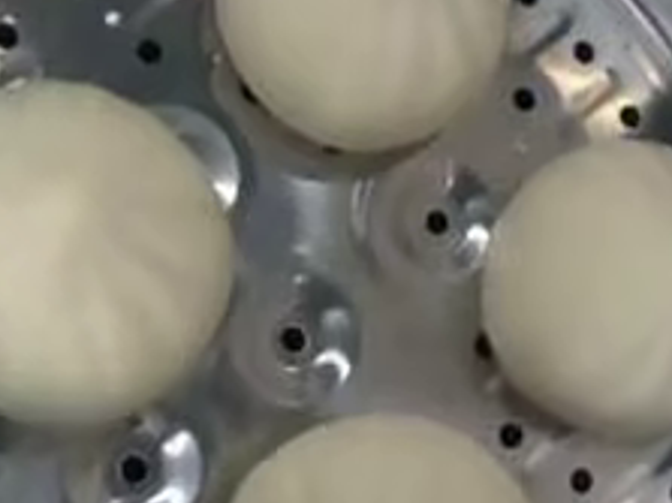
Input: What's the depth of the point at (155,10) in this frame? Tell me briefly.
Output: The distance between the lens and the point at (155,10) is 0.26 metres.
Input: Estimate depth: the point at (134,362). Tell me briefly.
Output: Along the camera's viewing axis, the point at (134,362) is 0.20 metres out.
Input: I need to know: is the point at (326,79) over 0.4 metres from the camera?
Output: No
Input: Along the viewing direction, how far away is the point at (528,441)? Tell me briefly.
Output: The camera is separated from the point at (528,441) by 0.26 metres.
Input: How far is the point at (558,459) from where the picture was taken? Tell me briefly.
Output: From where the picture was taken, the point at (558,459) is about 0.26 metres away.
